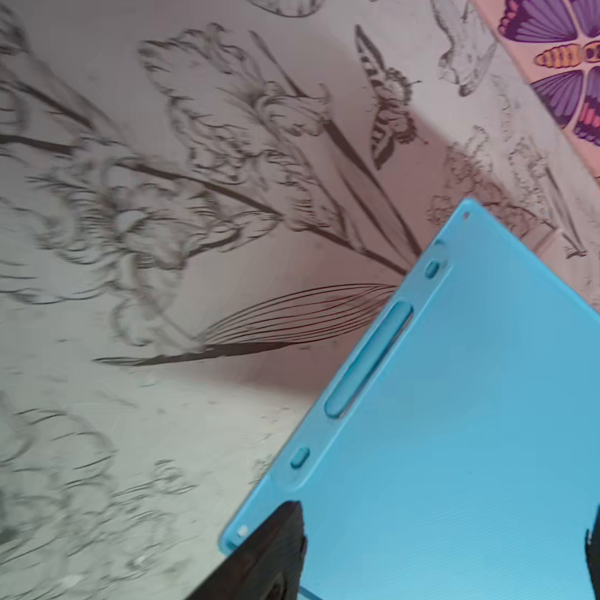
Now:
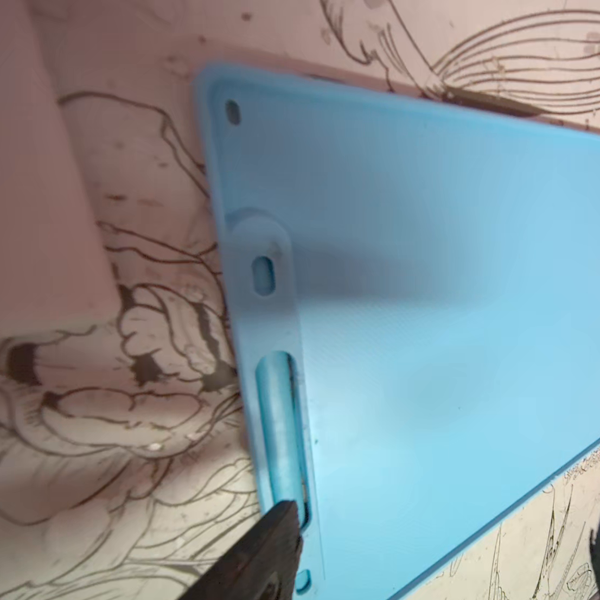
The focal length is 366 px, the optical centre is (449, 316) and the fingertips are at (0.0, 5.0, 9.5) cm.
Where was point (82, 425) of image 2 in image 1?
out of view
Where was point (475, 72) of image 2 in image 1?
[230, 334]
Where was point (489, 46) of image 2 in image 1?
[241, 319]
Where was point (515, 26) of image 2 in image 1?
[262, 306]
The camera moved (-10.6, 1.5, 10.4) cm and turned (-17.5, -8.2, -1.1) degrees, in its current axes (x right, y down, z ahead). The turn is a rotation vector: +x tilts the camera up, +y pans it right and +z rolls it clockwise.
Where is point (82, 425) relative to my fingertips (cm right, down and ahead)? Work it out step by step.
In image 1: out of view, so can't triangulate
Estimated depth ~ 8.2 cm
Right of the camera ~ -8.2 cm
Down from the camera ~ 2.3 cm
From the fingertips = (right, down, depth) - fingertips = (-8.2, 2.3, 8.2) - (0.0, 5.0, 9.5) = (-8.2, -2.7, -1.3) cm
Between the fingers? no
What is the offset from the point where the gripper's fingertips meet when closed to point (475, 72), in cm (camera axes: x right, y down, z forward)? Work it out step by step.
In image 1: (230, 334)
Lens distortion: small
With the camera's turn undone = (230, 334) rotated by (17.5, 8.2, 1.1) degrees = (291, 219)
Shift in x = 291 - 475 = -184 px
Pixels from centre = 291 - 449 = -158 px
Depth = (focal length * move right - pixels from centre * move ahead) / shift = (366 * (-10.6) - (-158) * 10.4) / (-184) = (-3879.6 - (-1643.2)) / (-184) = -2236.4 / (-184) = 12.2 cm
Right of the camera ~ 0.9 cm
Down from the camera ~ -7.6 cm
From the fingertips = (right, down, depth) - fingertips = (0.9, -7.6, 12.2) - (0.0, 5.0, 9.5) = (0.9, -12.6, 2.7) cm
Between the fingers? no
